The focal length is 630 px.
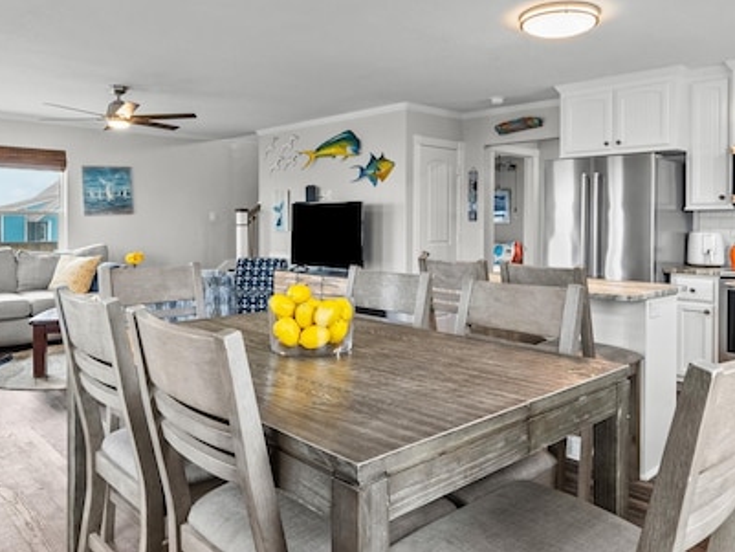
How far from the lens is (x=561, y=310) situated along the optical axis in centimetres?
192

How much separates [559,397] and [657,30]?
3.12 meters

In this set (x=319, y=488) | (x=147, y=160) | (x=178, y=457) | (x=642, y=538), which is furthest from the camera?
(x=147, y=160)

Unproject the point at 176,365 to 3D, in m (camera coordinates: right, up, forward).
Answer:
(-0.36, -0.17, 1.20)

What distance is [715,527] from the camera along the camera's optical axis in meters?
1.04

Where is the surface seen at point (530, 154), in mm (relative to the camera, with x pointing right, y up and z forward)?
(1841, 1376, 6989)

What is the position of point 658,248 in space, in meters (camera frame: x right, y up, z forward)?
(2.13, 0.21, 4.58)

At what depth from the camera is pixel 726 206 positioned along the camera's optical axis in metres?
4.45

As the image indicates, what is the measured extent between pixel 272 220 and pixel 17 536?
5.44 metres

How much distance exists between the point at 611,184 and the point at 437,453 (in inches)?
163

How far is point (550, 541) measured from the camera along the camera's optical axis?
121 cm

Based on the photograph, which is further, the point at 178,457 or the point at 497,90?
the point at 497,90

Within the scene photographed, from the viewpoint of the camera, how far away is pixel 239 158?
903cm

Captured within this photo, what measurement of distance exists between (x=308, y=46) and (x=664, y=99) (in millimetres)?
2644

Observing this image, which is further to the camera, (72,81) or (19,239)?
(19,239)

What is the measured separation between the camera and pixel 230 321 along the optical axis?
223 cm

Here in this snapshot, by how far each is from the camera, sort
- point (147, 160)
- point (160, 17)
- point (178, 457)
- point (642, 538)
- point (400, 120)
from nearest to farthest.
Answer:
point (642, 538), point (178, 457), point (160, 17), point (400, 120), point (147, 160)

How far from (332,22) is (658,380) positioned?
2.56 metres

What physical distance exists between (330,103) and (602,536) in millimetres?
5280

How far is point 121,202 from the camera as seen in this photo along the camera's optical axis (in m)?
7.74

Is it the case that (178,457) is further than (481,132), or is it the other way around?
(481,132)

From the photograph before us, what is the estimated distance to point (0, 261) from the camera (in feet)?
21.0

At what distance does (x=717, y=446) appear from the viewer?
900 millimetres
